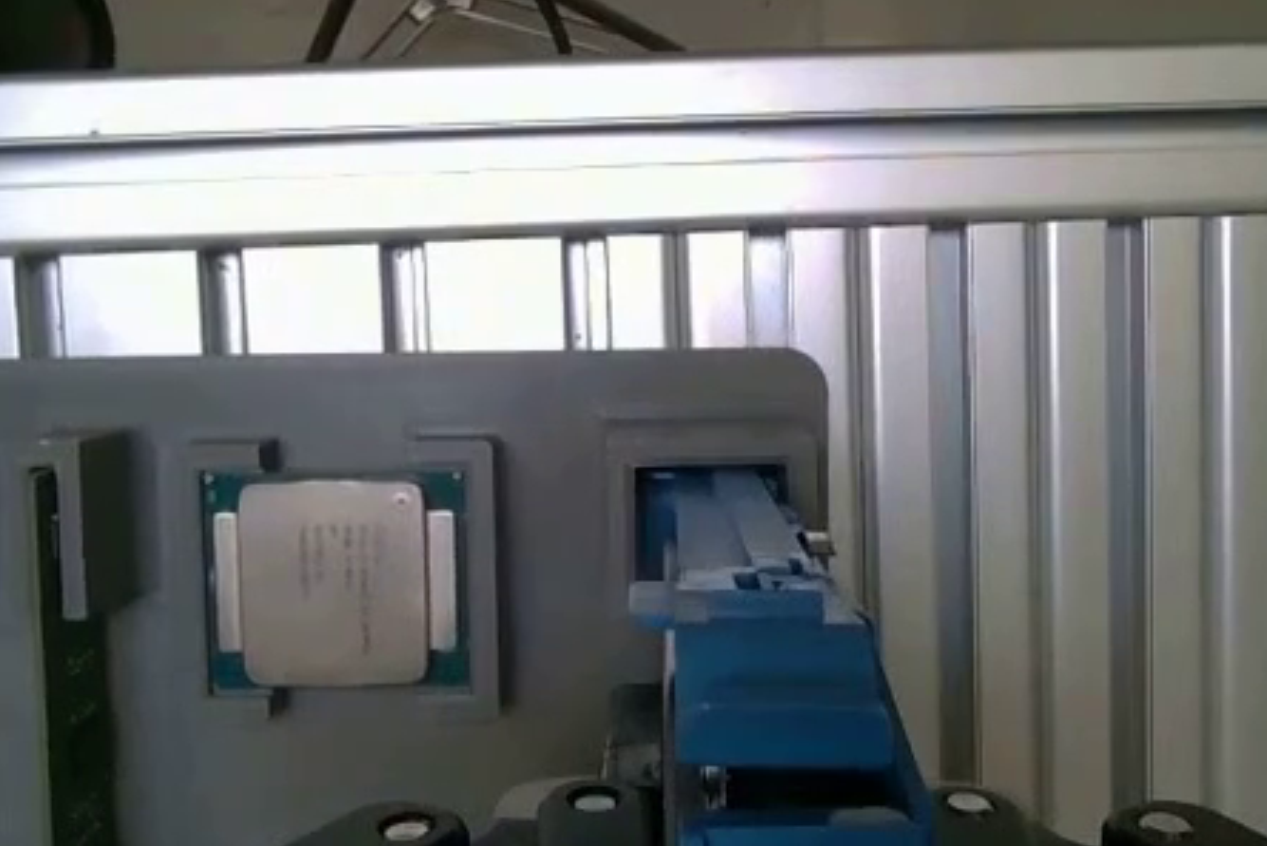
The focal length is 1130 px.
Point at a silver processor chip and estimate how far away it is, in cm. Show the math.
Pixel: (331, 548)
Edges: (333, 482), (333, 685)
Span in pixels = 685 - 482 = 203 px
Actual span ≈ 4.2 cm
Depth = focal length · actual span / span in pixels = 1130 · 4.2 / 203 = 23.4 cm
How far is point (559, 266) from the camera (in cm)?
24.6
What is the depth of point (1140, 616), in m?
0.25
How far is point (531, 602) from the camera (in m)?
0.24
